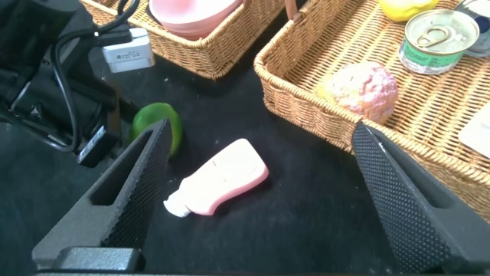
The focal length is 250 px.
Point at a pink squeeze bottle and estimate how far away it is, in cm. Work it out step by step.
Location: (222, 178)
Edges: (170, 213), (258, 154)
Apparent size = √((258 − 170)² + (213 − 154)²) = 106 px
Real size ≈ 11.3 cm
Distance from the camera = focal length × real size / apparent size = 250 × 11.3 / 106 = 26.7 cm
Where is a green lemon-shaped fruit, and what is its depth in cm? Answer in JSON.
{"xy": [156, 112], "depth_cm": 29.6}
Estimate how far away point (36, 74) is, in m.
0.20
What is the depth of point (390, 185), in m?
0.09
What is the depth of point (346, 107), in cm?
23.9
